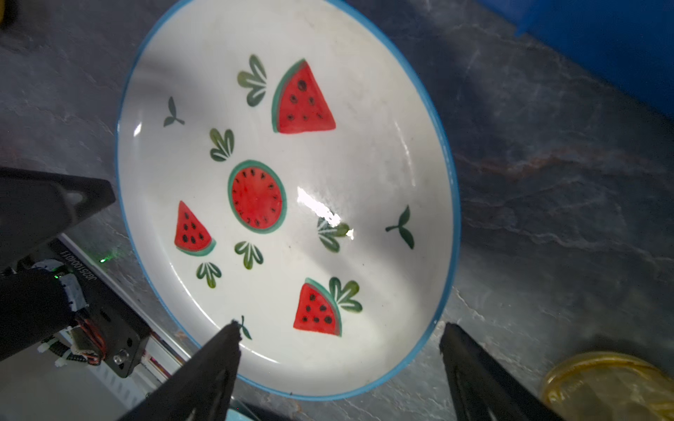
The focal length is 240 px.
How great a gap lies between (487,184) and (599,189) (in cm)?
4.6

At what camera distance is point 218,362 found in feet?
0.256

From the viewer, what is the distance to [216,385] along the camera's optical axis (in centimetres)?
8.1

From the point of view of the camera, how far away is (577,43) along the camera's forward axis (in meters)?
0.099

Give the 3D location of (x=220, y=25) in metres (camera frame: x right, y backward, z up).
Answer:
(-0.059, -0.115, 0.081)

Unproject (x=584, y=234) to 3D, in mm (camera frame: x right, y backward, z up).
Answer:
(117, -114, -14)

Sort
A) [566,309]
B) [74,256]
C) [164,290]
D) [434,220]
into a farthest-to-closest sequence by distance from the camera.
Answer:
1. [74,256]
2. [164,290]
3. [566,309]
4. [434,220]

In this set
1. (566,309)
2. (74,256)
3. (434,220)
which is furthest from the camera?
(74,256)

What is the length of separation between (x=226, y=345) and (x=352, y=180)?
0.268 ft

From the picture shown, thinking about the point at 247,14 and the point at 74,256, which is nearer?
the point at 247,14

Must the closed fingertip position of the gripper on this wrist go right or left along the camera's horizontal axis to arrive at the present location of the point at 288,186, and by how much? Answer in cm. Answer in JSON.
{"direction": "left", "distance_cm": 2.8}

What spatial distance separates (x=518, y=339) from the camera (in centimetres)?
13.1

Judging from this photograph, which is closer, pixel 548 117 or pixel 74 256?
pixel 548 117

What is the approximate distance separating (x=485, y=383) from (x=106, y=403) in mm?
408

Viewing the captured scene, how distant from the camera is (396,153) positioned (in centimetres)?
10.4

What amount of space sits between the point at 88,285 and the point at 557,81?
0.381m

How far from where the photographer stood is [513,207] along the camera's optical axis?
0.394ft

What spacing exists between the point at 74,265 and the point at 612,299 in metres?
0.410

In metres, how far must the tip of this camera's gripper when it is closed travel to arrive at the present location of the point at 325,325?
0.051

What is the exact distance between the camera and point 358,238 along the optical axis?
0.123 meters

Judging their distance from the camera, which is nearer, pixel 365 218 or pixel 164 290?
pixel 365 218

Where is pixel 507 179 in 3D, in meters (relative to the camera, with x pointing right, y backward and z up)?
(0.083, -0.119, 0.011)

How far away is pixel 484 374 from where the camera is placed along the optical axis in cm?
6.9

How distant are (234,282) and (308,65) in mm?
134

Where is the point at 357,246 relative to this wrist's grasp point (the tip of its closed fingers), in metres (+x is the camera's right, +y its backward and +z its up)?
(0.010, -0.030, 0.029)

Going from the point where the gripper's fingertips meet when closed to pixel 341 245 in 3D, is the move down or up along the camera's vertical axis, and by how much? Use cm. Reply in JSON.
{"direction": "up", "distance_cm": 2.9}

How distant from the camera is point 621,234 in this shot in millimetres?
110
